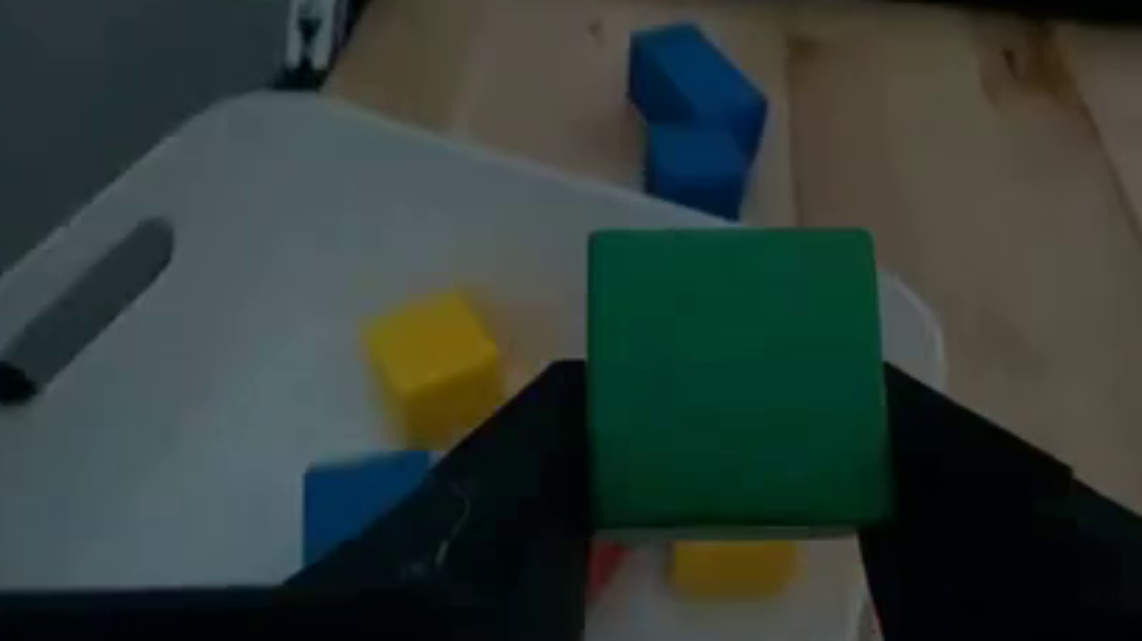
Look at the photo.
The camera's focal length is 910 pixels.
Could you tell me the width of the green cube, in cm? Number only. 2.7
Between the blue block seen at [689, 85] and the green cube, which is nearer the lens? green cube
